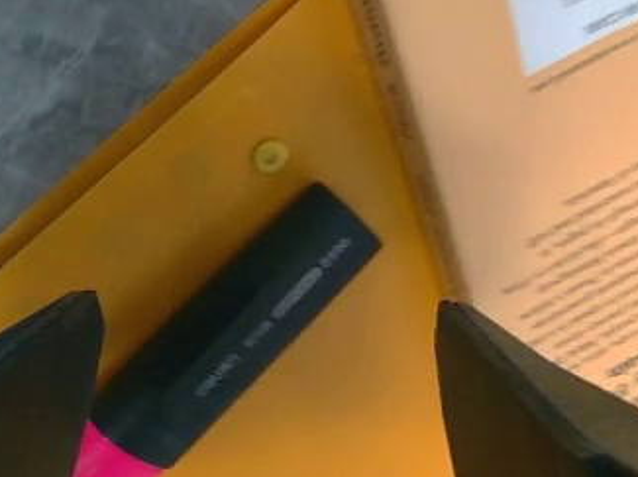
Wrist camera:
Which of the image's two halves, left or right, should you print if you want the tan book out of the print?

left

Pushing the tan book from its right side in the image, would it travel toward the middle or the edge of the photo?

the middle

